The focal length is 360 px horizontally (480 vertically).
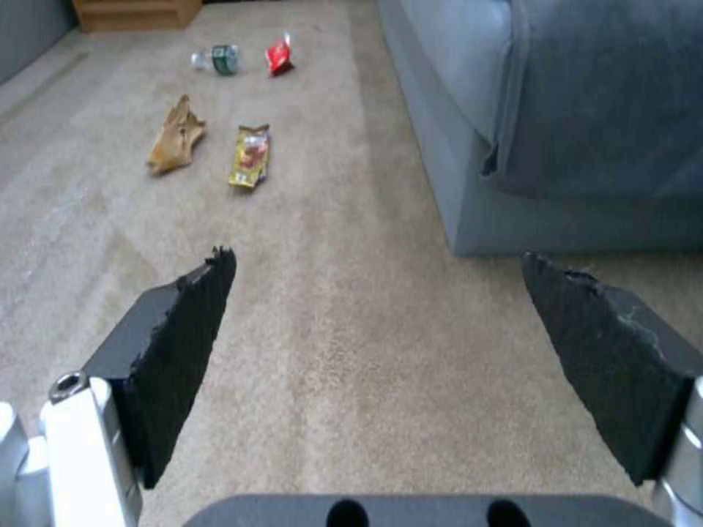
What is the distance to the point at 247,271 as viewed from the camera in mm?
595

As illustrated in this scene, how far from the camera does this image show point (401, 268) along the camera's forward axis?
1.941 feet

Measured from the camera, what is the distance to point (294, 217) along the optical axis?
0.681m

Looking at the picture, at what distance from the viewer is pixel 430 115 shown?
690 millimetres

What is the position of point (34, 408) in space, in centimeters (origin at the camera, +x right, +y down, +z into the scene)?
(-40.3, 13.6, 45.0)

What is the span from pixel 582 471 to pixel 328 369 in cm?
30.6

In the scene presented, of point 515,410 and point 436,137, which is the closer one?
point 515,410

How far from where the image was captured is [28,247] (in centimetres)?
64.0

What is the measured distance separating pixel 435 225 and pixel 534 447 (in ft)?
1.095

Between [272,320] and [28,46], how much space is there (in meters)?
1.371

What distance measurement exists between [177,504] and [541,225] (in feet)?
1.867

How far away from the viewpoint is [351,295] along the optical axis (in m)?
0.558

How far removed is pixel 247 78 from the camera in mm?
1118

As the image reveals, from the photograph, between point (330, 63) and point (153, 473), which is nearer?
point (153, 473)

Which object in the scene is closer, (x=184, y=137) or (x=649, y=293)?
(x=649, y=293)

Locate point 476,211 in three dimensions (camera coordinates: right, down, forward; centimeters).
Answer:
(18.9, -6.1, 54.4)

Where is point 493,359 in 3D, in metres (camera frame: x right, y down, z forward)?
(0.191, 0.095, 0.482)

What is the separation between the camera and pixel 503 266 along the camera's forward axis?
0.587 m

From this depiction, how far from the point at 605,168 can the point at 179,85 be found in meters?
1.128

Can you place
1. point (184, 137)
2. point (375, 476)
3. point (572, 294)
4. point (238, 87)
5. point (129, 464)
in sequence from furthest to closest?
point (238, 87) > point (184, 137) > point (375, 476) > point (572, 294) > point (129, 464)

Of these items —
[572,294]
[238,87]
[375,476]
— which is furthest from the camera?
[238,87]

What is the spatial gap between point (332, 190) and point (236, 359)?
344 millimetres

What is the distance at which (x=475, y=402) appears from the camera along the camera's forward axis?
0.445m
